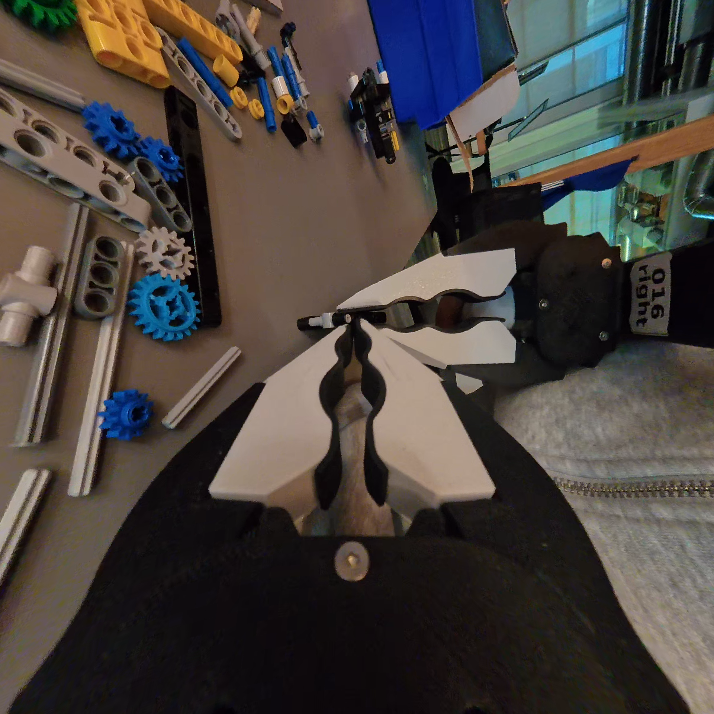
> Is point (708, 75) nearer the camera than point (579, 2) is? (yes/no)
yes
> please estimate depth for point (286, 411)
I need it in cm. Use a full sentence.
The depth of point (286, 411) is 9 centimetres.
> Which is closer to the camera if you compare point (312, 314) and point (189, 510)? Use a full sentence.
Depth-wise, of point (312, 314) and point (189, 510), the nearer is point (189, 510).
